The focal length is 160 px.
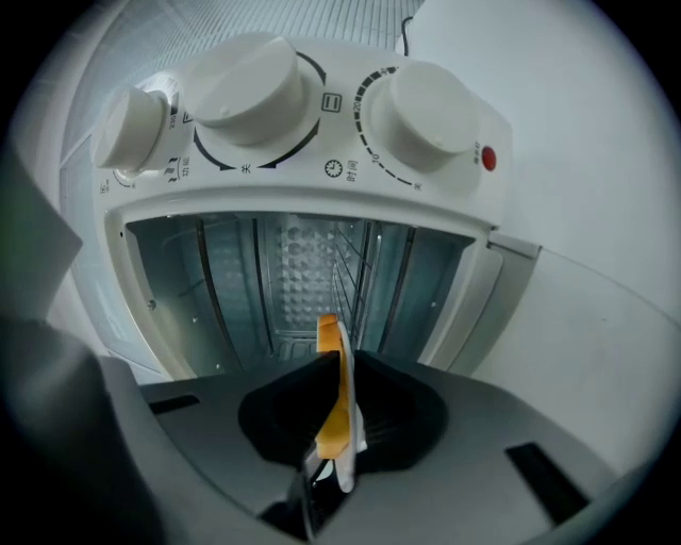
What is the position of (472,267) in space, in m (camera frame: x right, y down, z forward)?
(0.086, -0.002, 0.089)

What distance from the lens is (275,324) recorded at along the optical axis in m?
0.37

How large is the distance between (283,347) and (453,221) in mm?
409

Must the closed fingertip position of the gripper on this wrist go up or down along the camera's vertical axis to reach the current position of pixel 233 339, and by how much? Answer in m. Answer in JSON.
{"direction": "down", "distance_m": 0.037}

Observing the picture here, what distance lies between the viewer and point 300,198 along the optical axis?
0.190 feet

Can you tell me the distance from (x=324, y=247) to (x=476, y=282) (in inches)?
10.56

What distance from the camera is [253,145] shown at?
0.04 metres

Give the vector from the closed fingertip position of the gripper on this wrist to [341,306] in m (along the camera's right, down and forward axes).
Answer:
(0.004, 0.030, 0.274)

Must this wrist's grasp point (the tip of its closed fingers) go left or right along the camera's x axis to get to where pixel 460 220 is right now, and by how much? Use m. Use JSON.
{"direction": "right", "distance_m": 0.069}

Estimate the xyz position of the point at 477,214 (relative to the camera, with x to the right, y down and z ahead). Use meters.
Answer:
(0.070, -0.030, 0.067)

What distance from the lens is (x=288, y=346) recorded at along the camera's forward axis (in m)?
0.36

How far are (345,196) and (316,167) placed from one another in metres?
0.01

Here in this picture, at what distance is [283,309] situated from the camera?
1.174ft

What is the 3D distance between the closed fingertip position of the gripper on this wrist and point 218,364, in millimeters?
152

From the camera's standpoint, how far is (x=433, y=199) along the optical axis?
0.06 m

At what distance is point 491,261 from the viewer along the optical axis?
0.263ft

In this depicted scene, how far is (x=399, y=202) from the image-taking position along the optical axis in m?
0.06

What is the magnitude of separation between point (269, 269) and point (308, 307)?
4.94 inches

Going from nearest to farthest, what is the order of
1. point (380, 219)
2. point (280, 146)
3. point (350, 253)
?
point (280, 146) → point (380, 219) → point (350, 253)

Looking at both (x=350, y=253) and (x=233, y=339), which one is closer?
(x=233, y=339)

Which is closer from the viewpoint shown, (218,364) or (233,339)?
(218,364)

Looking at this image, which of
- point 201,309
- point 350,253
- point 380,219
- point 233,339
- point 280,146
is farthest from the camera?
point 350,253

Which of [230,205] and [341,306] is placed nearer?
[230,205]

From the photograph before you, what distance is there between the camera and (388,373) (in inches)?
2.73

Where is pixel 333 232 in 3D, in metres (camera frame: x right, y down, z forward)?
(-0.017, -0.076, 0.309)

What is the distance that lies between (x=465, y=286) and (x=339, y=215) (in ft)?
0.32

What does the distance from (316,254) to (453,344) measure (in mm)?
275
